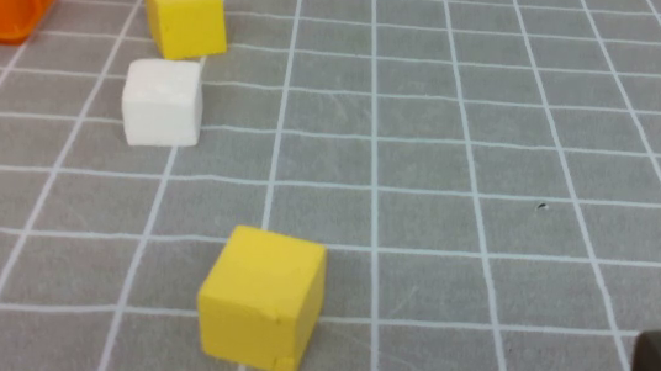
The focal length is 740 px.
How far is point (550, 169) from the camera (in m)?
0.38
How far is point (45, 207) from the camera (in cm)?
32.0
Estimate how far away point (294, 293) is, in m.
0.25
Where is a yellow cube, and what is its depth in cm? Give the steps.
Pixel: (263, 291)
Edges: (243, 363), (277, 234)
Size in the image = sqrt((277 - 243)^2 + (363 - 234)^2) = 133 px
Actual size: about 4.7 cm
Distance from the camera = focal length * actual size / size in the image = 740 * 4.7 / 133 = 26.2 cm
